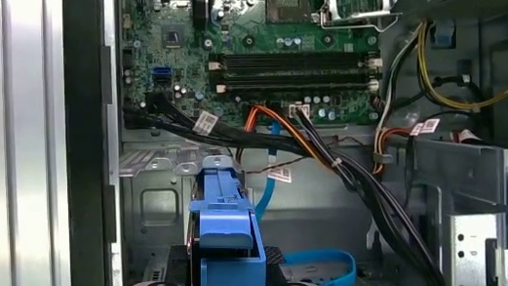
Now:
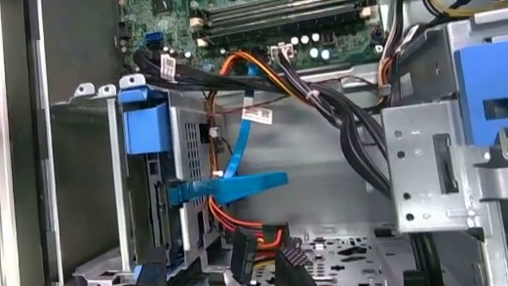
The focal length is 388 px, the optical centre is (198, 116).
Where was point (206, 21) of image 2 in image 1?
[223, 66]
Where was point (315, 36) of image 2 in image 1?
[326, 98]
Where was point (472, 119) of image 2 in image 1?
out of view
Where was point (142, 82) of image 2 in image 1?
[230, 165]
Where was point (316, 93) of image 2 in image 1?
[339, 161]
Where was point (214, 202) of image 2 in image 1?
hidden
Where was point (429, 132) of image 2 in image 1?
[483, 236]
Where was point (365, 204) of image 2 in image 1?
[342, 247]
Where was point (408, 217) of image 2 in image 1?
out of view
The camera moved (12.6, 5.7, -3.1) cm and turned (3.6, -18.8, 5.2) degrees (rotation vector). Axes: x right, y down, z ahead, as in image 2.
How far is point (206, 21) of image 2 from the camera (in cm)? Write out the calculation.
Same point in image 1: (223, 66)
Lens distortion: small
With the camera's turn undone = (223, 66) rotated by (-3.6, 18.8, -5.2) degrees = (354, 80)
Parallax in x = 354 - 206 = 148 px
Pixels from centre = 354 - 198 = 156 px
Depth = (focal length × move right - pixels from centre × move ahead) / parallax = (388 × 12.6 - 156 × (-3.1)) / 148 = (4888.8 - (-483.6)) / 148 = 5372.4 / 148 = 36.3 cm
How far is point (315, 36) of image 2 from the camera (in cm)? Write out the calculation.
Same point in image 1: (326, 98)
Lens distortion: small
With the camera's turn undone = (326, 98) rotated by (-3.6, 18.8, -5.2) degrees = (489, 101)
Parallax in x = 489 - 315 = 174 px
Pixels from centre = 489 - 198 = 291 px
Depth = (focal length × move right - pixels from centre × move ahead) / parallax = (388 × 12.6 - 291 × (-3.1)) / 174 = (4888.8 - (-902.1)) / 174 = 5790.9 / 174 = 33.3 cm
